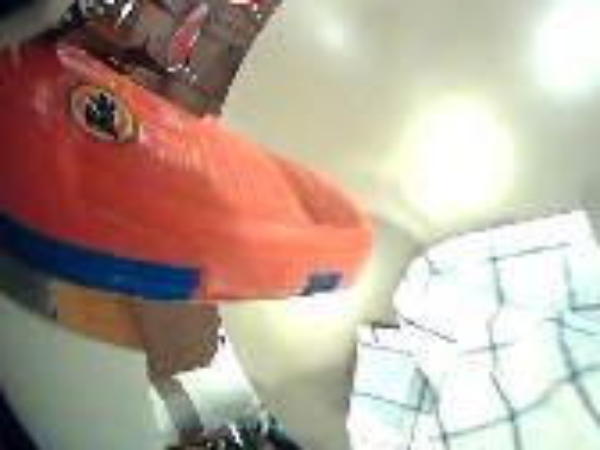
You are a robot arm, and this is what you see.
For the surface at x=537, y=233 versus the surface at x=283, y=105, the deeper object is the surface at x=283, y=105.
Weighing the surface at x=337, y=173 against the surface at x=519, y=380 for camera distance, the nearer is the surface at x=519, y=380.
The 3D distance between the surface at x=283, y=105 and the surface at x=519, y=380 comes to 375mm.
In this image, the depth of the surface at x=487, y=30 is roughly 180mm.
